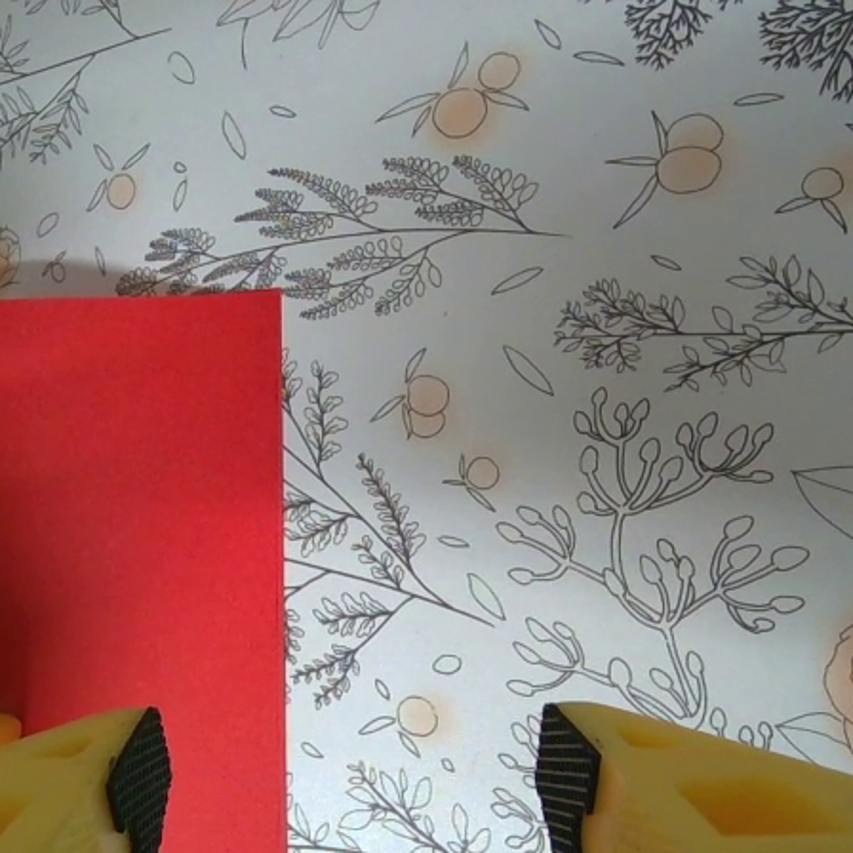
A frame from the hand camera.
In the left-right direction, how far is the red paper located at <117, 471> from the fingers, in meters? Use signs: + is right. -0.056
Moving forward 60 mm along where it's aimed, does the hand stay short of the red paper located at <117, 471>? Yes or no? yes
